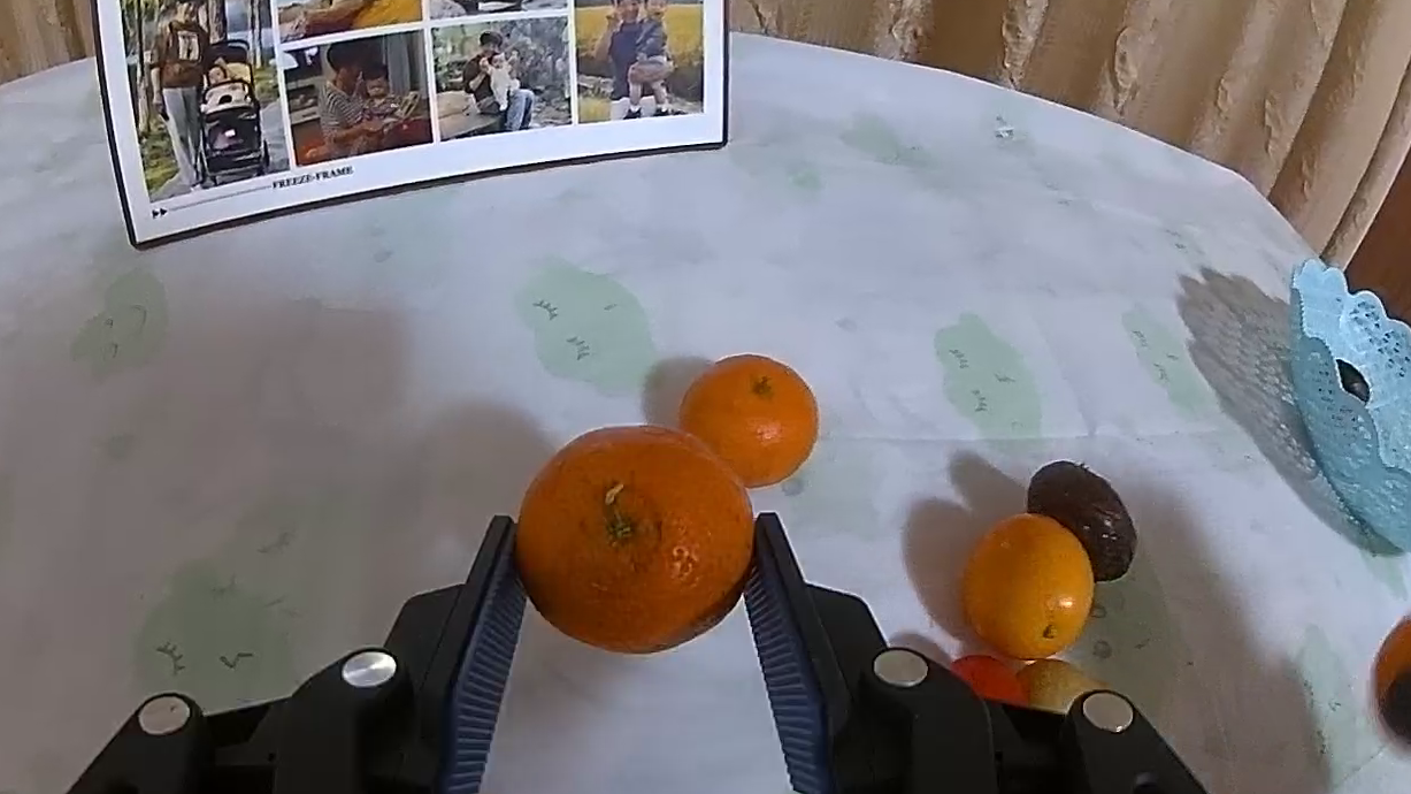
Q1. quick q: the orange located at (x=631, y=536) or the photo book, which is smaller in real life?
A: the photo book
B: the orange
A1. B

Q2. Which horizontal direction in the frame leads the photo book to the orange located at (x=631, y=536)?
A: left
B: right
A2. B

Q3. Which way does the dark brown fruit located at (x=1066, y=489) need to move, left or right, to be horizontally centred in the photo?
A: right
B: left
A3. B

